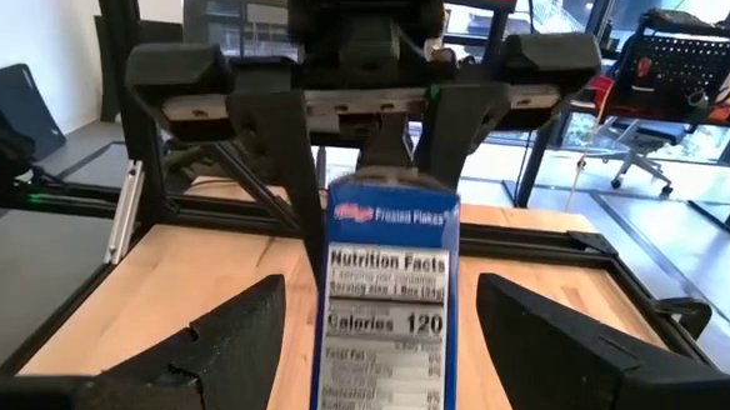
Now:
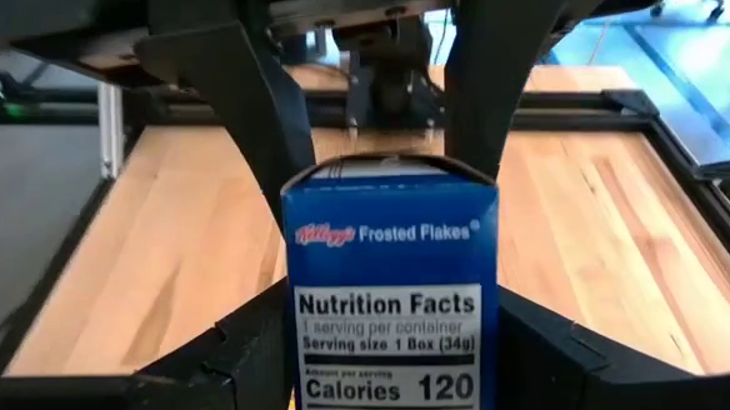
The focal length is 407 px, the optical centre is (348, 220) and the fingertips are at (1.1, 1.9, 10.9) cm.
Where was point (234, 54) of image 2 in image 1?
[290, 114]
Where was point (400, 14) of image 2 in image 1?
[390, 109]
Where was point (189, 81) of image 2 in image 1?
[255, 127]
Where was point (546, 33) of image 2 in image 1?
[479, 123]
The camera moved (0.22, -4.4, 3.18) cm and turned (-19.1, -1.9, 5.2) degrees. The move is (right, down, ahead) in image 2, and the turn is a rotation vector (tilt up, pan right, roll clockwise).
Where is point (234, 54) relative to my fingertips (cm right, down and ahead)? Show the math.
In image 1: (290, 114)
Lens distortion: small
Corrected for the turn = (290, 114) rotated by (19.1, 1.9, -5.2) degrees = (278, -44)
Parallax in y = -44 - 54 = -98 px
Pixels from centre = -44 - 220 = -264 px
Depth = (focal length * move down - pixels from centre * move ahead) / parallax = (407 * (-4.4) - (-264) * 3.18) / (-98) = (-1790.8 - (-839.52)) / (-98) = -951.28 / (-98) = 9.7 cm
Right of the camera = (x - centre x) * depth / focal length = (234 - 348) * 9.7 / 407 = -2.7 cm
Down from the camera = (y - centre y) * depth / focal length = (54 - 220) * 9.7 / 407 = -4.0 cm
From the fingertips = (right, down, depth) - fingertips = (-2.7, -4.0, 9.7) - (1.1, 1.9, 10.9) = (-3.8, -5.9, -1.2) cm
Between the fingers? no
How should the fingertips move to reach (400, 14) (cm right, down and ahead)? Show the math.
In image 1: (390, 109)
Lens distortion: small
Corrected for the turn = (390, 109) rotated by (19.1, 1.9, -5.2) degrees = (393, -64)
Parallax in y = -64 - 14 = -78 px
Pixels from centre = -64 - 220 = -284 px
Depth = (focal length * move down - pixels from centre * move ahead) / parallax = (407 * (-4.4) - (-284) * 3.18) / (-78) = (-1790.8 - (-903.12)) / (-78) = -887.68 / (-78) = 11.4 cm
Right of the camera = (x - centre x) * depth / focal length = (400 - 348) * 11.4 / 407 = 1.5 cm
Down from the camera = (y - centre y) * depth / focal length = (14 - 220) * 11.4 / 407 = -5.8 cm
From the fingertips = (right, down, depth) - fingertips = (1.5, -5.8, 11.4) - (1.1, 1.9, 10.9) = (0.4, -7.7, 0.5) cm
Between the fingers? no
